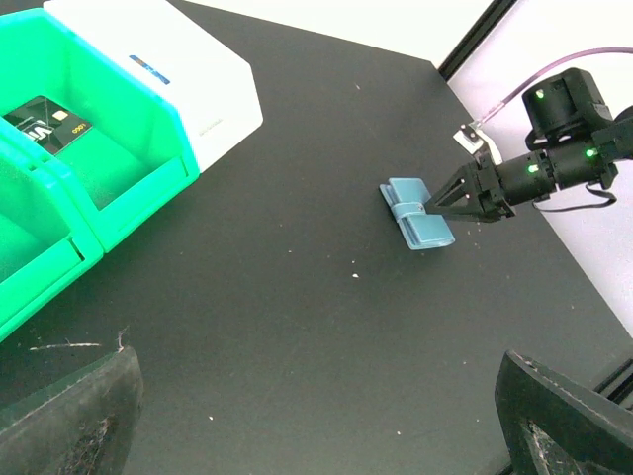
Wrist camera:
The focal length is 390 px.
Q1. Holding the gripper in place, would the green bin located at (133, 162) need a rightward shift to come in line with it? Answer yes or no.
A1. yes

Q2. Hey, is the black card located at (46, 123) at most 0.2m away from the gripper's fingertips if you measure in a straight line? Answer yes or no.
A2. no

